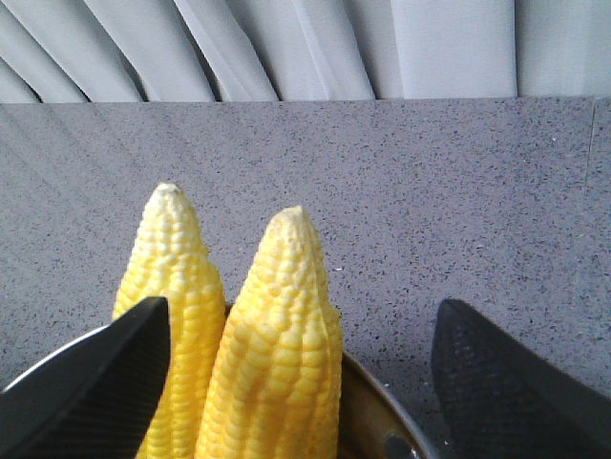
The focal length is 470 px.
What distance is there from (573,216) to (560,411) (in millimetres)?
295

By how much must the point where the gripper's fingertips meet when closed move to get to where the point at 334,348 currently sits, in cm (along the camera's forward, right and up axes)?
(2.6, 0.9, -1.1)

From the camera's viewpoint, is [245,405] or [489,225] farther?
[489,225]

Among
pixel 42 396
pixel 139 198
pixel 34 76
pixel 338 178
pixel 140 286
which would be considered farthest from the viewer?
pixel 34 76

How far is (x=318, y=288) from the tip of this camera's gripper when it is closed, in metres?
0.025

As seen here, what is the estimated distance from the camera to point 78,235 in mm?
504

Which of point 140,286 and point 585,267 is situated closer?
point 140,286

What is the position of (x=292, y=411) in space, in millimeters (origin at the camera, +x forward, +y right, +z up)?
(139, -3, -57)

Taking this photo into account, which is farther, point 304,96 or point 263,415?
point 304,96

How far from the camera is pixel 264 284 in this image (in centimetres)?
14.2

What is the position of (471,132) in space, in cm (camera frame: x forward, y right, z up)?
(40.4, 14.2, 7.1)

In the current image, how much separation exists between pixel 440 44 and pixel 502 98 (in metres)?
0.074

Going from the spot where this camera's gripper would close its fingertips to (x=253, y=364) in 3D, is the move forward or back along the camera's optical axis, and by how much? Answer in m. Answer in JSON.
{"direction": "forward", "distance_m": 0.018}

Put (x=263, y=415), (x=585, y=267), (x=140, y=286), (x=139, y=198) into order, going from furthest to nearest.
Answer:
(x=139, y=198)
(x=585, y=267)
(x=140, y=286)
(x=263, y=415)

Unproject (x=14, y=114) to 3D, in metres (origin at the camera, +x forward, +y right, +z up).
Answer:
(0.772, -0.467, 0.165)

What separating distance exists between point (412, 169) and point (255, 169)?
15.8cm

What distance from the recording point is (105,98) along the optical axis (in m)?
0.677

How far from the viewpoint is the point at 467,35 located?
383mm

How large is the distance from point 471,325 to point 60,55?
2.222ft

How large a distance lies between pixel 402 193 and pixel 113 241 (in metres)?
0.290

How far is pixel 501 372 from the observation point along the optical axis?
0.085 metres

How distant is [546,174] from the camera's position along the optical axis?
354 mm

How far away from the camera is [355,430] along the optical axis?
0.537ft

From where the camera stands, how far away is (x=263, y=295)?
5.57 inches

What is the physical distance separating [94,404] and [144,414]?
0.026 m

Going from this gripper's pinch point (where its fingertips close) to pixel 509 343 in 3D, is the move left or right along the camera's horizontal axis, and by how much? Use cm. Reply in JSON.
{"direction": "right", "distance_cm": 4.0}

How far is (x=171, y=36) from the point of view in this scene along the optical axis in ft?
1.734
